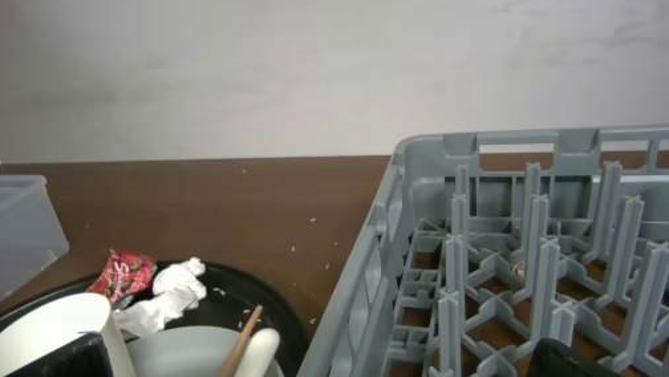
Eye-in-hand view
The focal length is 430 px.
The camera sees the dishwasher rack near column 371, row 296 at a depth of 26.8 centimeters.
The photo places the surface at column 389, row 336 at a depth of 30.2 centimeters.
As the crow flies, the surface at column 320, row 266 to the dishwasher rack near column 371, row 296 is 16.1 centimeters.
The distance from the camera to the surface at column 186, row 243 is 50.4 centimeters.
